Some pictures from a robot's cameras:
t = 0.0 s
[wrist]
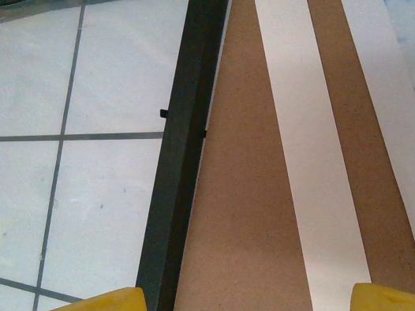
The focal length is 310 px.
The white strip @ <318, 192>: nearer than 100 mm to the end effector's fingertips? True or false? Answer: True.
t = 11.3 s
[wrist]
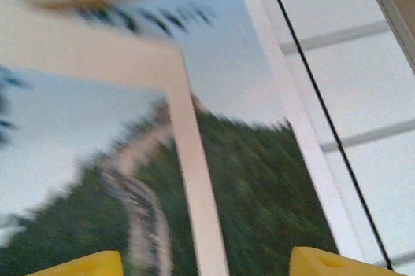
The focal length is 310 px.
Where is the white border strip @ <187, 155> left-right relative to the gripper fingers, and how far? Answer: 12 mm left.
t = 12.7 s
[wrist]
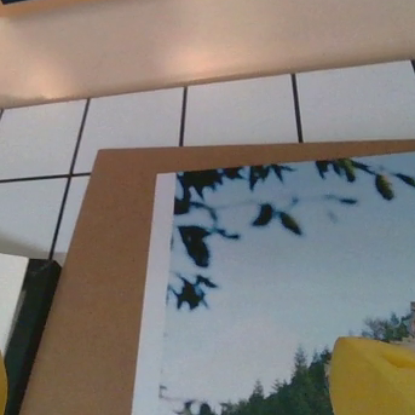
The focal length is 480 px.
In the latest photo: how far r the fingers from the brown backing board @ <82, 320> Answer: Around 260 mm.
